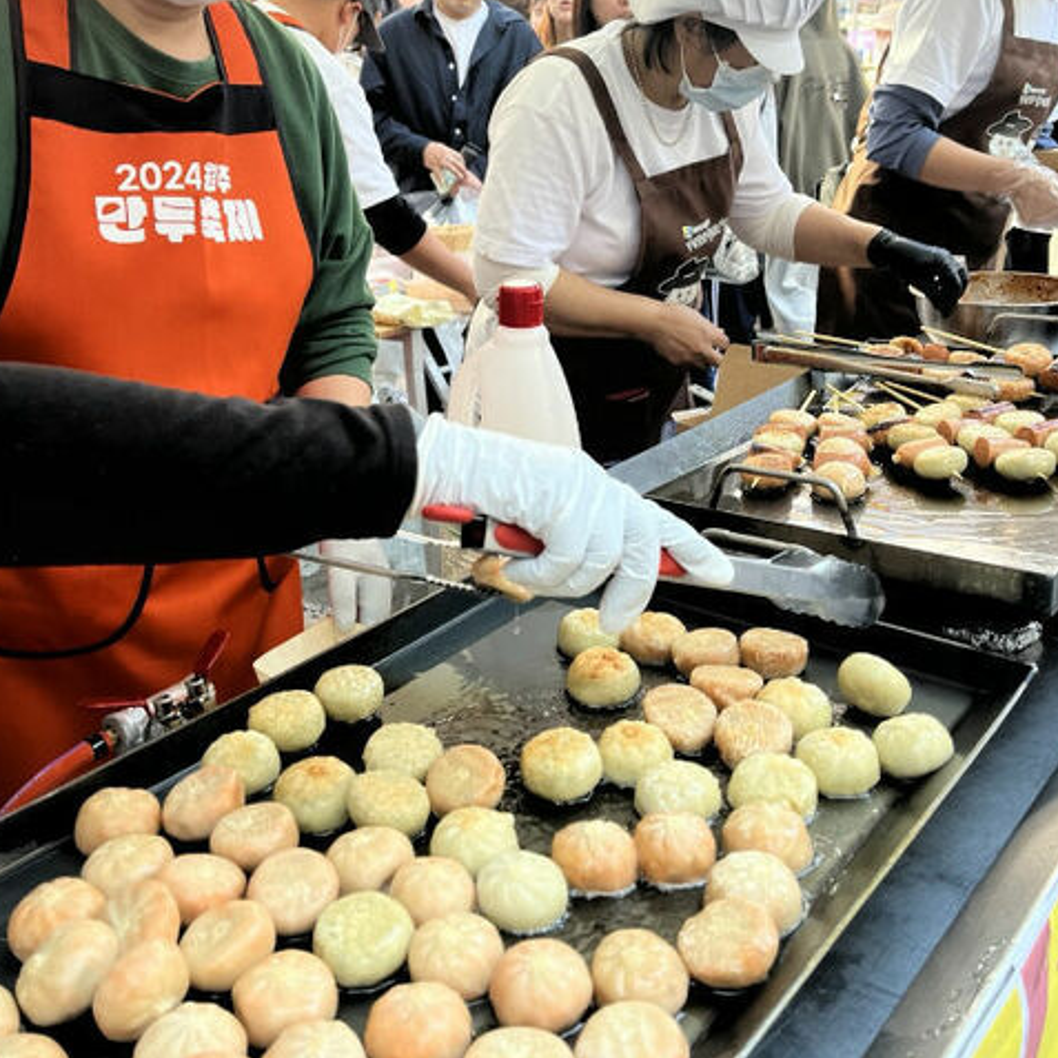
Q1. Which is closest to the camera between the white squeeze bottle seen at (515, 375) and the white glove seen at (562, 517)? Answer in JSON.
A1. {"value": "white glove"}

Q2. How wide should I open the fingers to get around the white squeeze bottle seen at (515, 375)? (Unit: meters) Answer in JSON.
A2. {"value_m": 0.080}

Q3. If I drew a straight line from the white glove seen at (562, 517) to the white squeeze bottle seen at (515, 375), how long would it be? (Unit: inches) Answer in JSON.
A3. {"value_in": 10.6}

